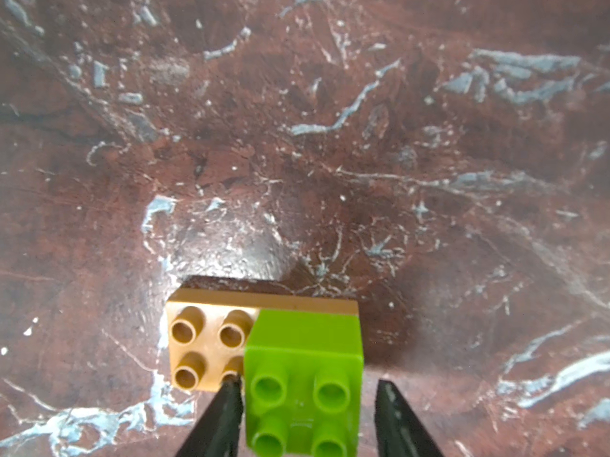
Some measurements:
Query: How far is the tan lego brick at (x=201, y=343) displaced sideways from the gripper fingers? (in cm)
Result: That's 3.6 cm left.
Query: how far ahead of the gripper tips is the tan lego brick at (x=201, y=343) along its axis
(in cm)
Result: 1.6 cm along the approach axis.
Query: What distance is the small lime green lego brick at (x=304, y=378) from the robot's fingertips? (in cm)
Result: It's 1.2 cm.
